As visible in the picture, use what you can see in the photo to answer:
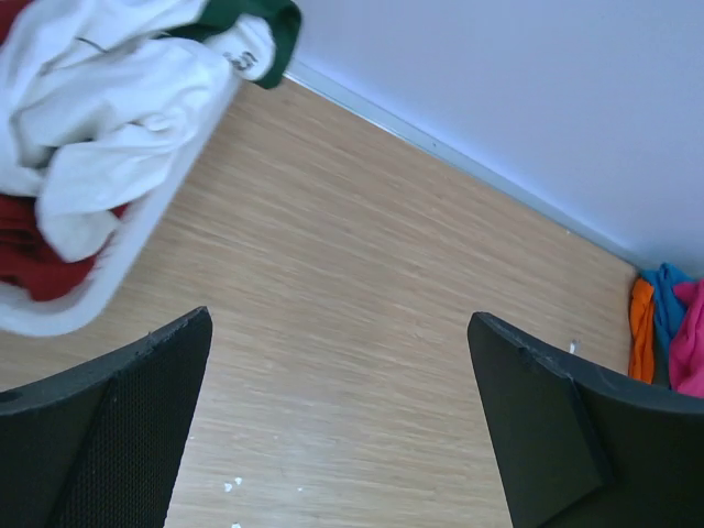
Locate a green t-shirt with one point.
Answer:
(259, 11)

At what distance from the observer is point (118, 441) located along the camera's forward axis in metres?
0.087

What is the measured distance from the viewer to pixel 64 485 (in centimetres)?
7.1

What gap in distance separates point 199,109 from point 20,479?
28.1 cm

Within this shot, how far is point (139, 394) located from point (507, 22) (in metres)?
0.452

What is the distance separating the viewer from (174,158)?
0.318 meters

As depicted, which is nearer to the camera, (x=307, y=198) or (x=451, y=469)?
(x=307, y=198)

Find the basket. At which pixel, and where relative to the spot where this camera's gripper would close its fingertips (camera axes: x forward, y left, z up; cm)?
[50, 321], offset (12.4, 19.1, -1.7)

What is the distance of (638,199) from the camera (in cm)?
64.0

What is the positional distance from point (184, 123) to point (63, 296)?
15.0 cm

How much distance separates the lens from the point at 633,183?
23.68 inches

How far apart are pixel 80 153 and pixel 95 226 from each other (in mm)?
56

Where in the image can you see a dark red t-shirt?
(28, 248)

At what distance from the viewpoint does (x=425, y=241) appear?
55.9 centimetres

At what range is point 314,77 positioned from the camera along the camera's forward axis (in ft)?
1.713

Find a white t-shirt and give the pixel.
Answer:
[100, 99]

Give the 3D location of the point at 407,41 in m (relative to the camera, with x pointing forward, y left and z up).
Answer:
(0.457, -0.058, 0.240)

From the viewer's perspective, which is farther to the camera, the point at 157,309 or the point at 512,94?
the point at 512,94

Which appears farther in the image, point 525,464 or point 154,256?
point 154,256

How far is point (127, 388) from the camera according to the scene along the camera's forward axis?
0.298 ft

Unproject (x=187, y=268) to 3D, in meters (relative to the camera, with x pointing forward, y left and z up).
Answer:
(0.417, 0.160, -0.002)
